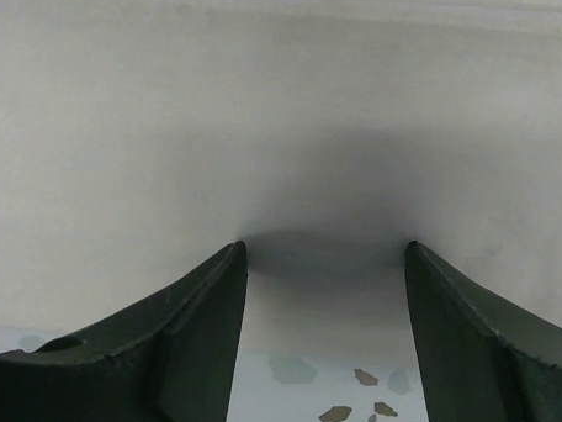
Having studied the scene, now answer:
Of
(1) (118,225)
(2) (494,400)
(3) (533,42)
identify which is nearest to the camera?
(2) (494,400)

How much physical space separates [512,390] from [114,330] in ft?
0.206

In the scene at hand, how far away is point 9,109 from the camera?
0.146 meters

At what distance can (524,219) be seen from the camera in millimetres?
138

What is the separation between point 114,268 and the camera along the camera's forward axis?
0.552ft

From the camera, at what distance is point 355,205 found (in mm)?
145

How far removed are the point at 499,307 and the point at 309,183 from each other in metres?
0.068

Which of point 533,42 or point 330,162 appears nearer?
point 533,42

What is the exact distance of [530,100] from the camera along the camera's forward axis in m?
0.123

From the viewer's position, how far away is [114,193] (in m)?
0.154

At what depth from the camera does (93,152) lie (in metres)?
0.149

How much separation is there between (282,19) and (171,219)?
7.0 cm

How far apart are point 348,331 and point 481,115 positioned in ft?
0.278

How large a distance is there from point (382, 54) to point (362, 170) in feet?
0.109

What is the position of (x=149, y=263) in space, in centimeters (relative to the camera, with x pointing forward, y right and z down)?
(16.5, -4.3, 1.7)

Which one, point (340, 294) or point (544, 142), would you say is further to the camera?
point (340, 294)

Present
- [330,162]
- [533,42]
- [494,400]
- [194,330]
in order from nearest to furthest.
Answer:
1. [494,400]
2. [194,330]
3. [533,42]
4. [330,162]

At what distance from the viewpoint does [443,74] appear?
0.123 metres

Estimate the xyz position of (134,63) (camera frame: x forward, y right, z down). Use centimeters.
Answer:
(13.4, -3.9, -4.0)

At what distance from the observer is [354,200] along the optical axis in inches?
5.66

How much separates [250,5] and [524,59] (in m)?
0.072

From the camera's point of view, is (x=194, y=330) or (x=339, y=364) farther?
(x=339, y=364)

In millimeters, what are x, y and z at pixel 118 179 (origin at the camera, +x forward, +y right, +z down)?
(152, -49, -10)
